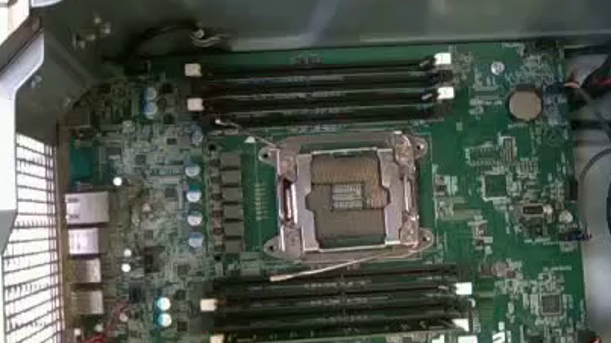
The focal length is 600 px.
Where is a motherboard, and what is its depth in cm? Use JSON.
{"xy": [372, 275], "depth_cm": 35.5}
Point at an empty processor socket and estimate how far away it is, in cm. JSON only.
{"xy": [349, 191], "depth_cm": 35.7}
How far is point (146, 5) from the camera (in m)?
0.268
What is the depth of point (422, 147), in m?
0.361
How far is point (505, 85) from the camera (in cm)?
36.5
